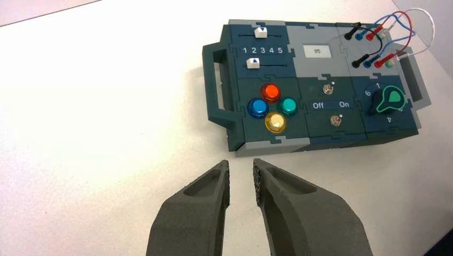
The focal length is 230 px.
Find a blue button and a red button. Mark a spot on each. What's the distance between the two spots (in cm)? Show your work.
Blue button: pixel (257, 106), depth ~ 33.7 cm
Red button: pixel (271, 94), depth ~ 34.7 cm
Gap in the image plane ~ 2.9 cm
Depth gap = 34.7 - 33.7 = 1.0 cm
Total distance = sqrt(gap in the image plane**2 + depth gap**2) = sqrt(2.9**2 + 1.0**2) = 3.1 cm
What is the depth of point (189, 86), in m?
0.426
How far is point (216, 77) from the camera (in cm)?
40.7
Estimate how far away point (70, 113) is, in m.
0.377
